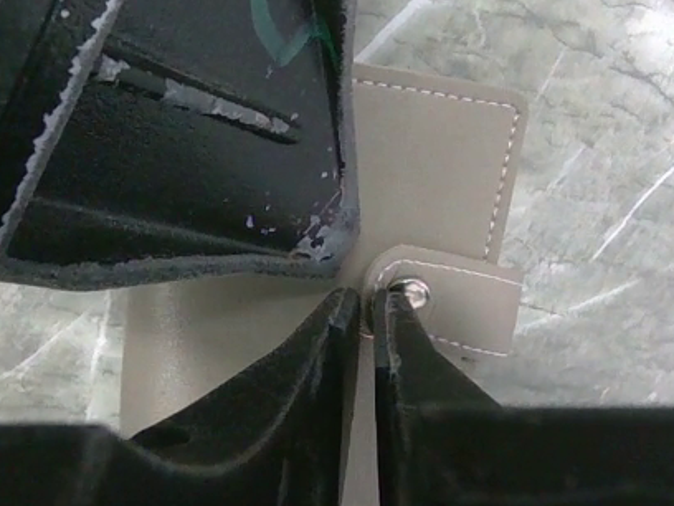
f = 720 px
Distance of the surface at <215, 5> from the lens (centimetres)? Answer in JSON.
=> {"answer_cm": 8.7}
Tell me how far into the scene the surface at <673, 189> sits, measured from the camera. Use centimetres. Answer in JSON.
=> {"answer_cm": 17.6}
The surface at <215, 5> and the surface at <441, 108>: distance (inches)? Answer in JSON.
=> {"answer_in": 2.9}
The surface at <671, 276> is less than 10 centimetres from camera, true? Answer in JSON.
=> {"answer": false}
